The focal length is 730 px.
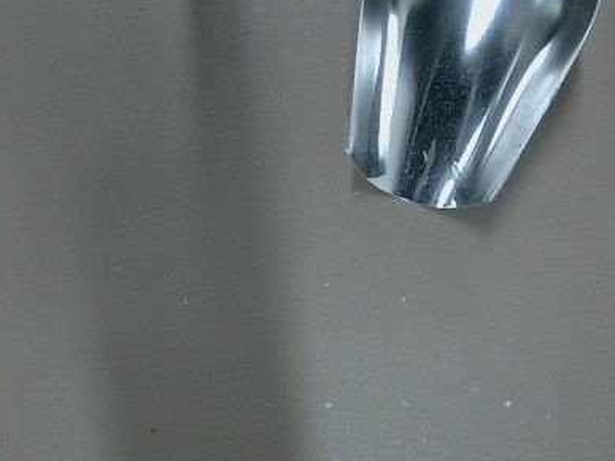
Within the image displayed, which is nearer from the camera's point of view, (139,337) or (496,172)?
(496,172)

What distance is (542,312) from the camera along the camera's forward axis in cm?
33.6

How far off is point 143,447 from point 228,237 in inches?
4.16

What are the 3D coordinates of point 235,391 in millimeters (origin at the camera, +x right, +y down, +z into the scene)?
(-33, 75, 351)

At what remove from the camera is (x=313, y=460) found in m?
0.35

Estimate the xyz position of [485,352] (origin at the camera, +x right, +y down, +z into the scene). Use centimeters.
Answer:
(8.3, 5.7, 33.9)

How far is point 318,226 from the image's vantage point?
1.123ft

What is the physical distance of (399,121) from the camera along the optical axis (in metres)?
0.32

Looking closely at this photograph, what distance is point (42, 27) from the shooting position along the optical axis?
13.65 inches

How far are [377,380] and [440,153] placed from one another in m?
0.11

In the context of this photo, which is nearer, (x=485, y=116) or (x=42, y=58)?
(x=485, y=116)

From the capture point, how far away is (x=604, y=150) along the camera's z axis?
328mm

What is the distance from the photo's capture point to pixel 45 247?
354 millimetres

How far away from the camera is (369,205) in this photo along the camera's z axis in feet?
1.11

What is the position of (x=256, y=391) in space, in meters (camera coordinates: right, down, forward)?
(-0.023, 0.075, 0.350)

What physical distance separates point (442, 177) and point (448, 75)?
0.149ft

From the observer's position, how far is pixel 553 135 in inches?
12.98

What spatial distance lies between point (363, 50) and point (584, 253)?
138 millimetres

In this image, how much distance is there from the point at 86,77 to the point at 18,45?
0.04 m
